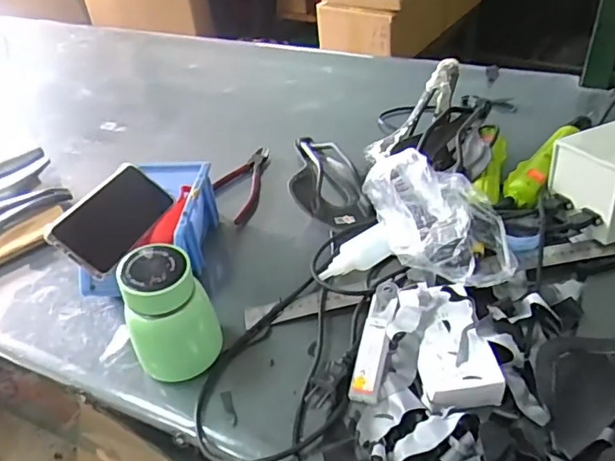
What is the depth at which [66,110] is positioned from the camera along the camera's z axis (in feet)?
3.40

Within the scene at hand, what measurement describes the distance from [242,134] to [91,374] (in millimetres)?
490

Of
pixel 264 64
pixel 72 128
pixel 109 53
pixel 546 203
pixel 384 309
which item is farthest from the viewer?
pixel 109 53

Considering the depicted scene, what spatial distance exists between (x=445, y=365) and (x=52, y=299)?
447 millimetres

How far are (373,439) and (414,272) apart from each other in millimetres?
185

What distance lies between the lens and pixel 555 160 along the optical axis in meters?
0.63

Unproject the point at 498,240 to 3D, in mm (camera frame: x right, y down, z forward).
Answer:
(202, 11, 581)

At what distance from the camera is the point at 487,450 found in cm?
42.6

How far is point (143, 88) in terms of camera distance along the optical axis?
3.456 ft

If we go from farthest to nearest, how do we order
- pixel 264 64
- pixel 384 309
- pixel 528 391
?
pixel 264 64 → pixel 384 309 → pixel 528 391

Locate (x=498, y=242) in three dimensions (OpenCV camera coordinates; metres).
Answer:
(0.201, 0.013, 0.582)

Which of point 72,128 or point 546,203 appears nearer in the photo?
point 546,203

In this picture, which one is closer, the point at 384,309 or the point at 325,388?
the point at 325,388

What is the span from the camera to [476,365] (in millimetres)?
479

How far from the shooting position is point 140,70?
1.12 meters

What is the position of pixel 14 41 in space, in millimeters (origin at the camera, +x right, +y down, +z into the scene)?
(-710, -459, 1338)

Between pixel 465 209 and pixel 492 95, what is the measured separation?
406mm

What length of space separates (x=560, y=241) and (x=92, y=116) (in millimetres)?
803

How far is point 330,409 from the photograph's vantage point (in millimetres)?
492

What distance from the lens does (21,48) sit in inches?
51.02

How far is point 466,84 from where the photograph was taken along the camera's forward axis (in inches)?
39.14

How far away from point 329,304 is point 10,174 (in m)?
0.54

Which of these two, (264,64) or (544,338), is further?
(264,64)
